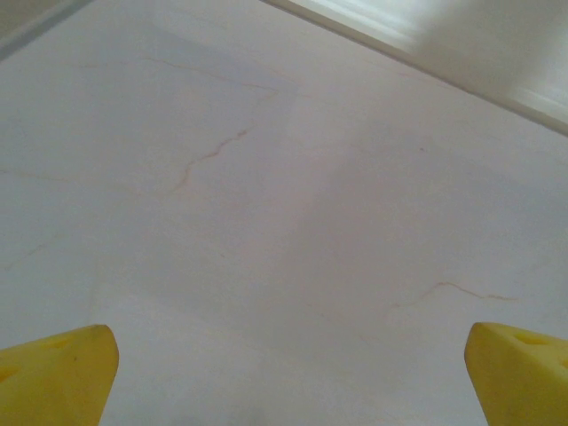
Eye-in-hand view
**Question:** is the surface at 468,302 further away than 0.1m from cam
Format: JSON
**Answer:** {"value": true}

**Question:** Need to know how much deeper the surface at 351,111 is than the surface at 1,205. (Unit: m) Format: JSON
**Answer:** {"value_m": 0.14}

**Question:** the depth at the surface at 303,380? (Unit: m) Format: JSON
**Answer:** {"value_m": 0.21}

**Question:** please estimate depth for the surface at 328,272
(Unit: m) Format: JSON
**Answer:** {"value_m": 0.26}

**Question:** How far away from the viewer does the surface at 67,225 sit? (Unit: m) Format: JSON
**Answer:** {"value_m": 0.23}

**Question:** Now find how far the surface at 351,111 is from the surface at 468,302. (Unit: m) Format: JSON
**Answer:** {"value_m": 0.21}

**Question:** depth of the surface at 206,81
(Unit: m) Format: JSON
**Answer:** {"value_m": 0.34}

